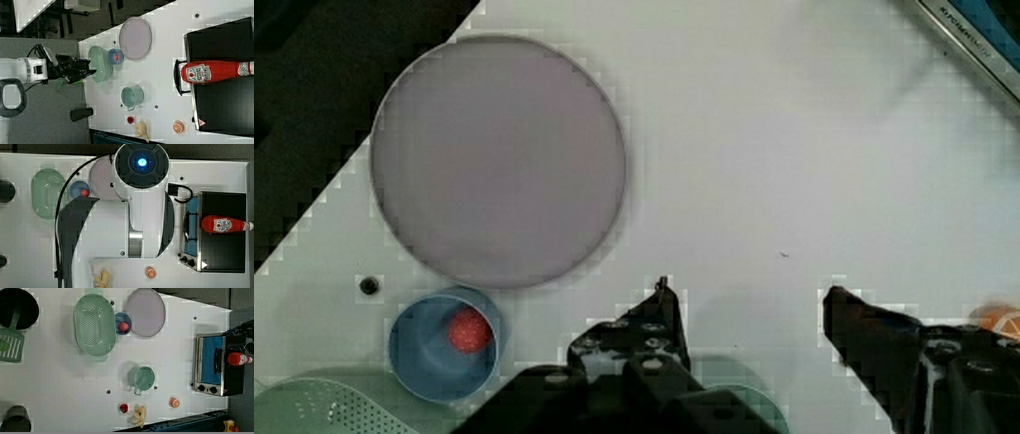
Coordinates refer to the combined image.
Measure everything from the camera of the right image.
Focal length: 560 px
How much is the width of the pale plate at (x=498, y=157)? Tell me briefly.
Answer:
Around 222 millimetres across.
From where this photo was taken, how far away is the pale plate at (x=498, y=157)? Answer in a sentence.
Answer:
Its depth is about 500 millimetres.
